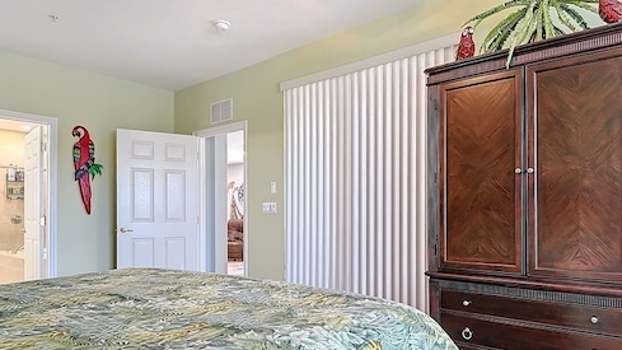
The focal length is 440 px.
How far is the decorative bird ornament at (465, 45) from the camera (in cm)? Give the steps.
Endpoints: (469, 25), (461, 60)
Real size ~ 20.2 cm
Size in pixels = sqrt((469 - 461)**2 + (60 - 25)**2) = 36 px
Distance = focal length * real size / size in pixels = 440 * 20.2 / 36 = 246.9 cm
